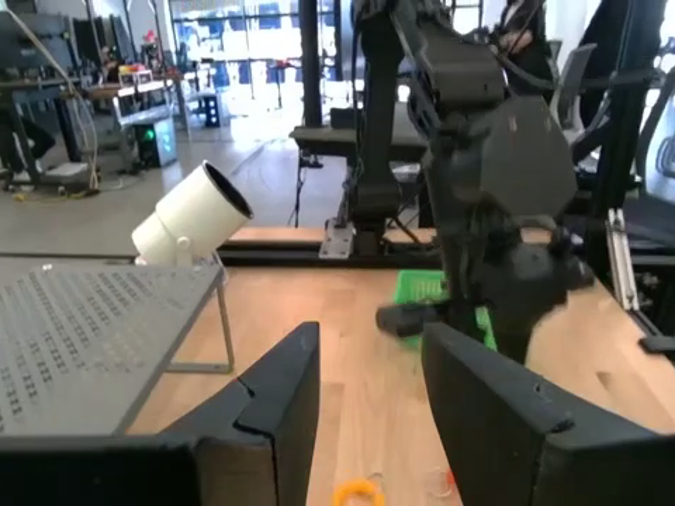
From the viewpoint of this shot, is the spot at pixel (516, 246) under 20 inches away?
yep

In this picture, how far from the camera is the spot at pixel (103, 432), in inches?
About 10.6 inches from the camera.

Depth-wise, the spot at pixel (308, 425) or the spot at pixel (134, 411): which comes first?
Should be the spot at pixel (308, 425).

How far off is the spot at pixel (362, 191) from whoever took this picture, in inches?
27.7 inches from the camera.

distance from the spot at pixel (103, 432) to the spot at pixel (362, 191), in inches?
I'd say 20.1 inches.

